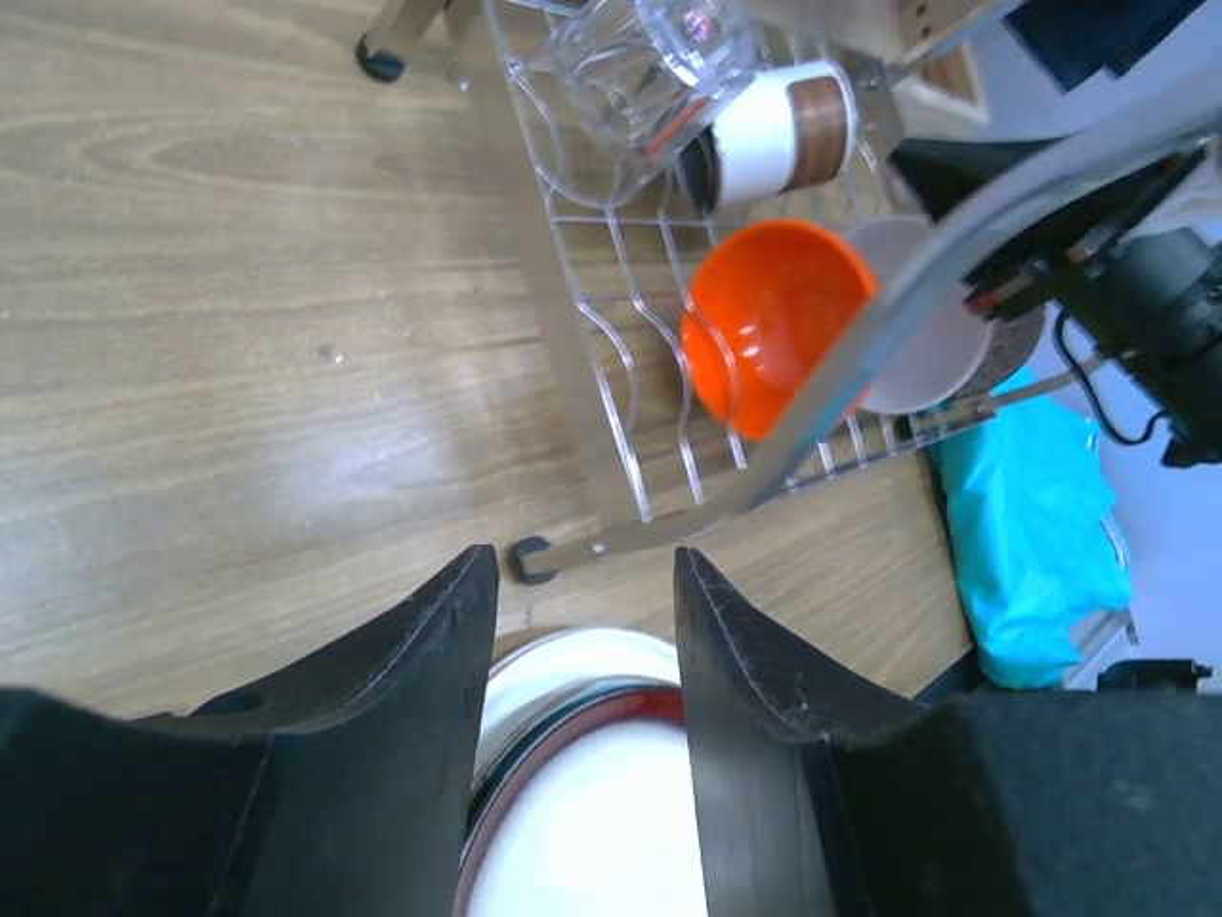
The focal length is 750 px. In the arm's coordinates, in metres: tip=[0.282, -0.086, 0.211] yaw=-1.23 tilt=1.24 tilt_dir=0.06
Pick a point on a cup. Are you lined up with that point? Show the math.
Cup: at (783, 138)
Spot straight below the gripper: (299, 617)
Error right in the picture ~ 0.195 m
Error up in the picture ~ 0.256 m
Picture right, in the arm's axes = (cos(yaw), sin(yaw)) = (cos(-1.23), sin(-1.23)) = (0.334, -0.942)
Picture up, in the arm's axes = (-sin(yaw), cos(yaw)) = (0.942, 0.334)
Move = error right * picture right + error up * picture up = 0.195 * (0.334, -0.942) + 0.256 * (0.942, 0.334) = (0.306, -0.098) m
Goal = tip + move = (0.282, -0.086) + (0.306, -0.098) = (0.588, -0.184) m
Distance to move = sqrt(0.306**2 + (-0.098)**2) = 0.321 m
Lined up (within 0.02 m)? 0.321 >= 0.02, so no
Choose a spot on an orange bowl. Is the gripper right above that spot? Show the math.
Orange bowl: at (778, 291)
Spot straight below the gripper: (299, 617)
Error right in the picture ~ 0.196 m
Error up in the picture ~ 0.169 m
Picture right, in the arm's axes = (cos(yaw), sin(yaw)) = (cos(-1.23), sin(-1.23)) = (0.334, -0.942)
Picture up, in the arm's axes = (-sin(yaw), cos(yaw)) = (0.942, 0.334)
Move = error right * picture right + error up * picture up = 0.196 * (0.334, -0.942) + 0.169 * (0.942, 0.334) = (0.225, -0.128) m
Goal = tip + move = (0.282, -0.086) + (0.225, -0.128) = (0.507, -0.214) m
Distance to move = sqrt(0.225**2 + (-0.128)**2) = 0.259 m
Lined up (within 0.02 m)? 0.259 >= 0.02, so no
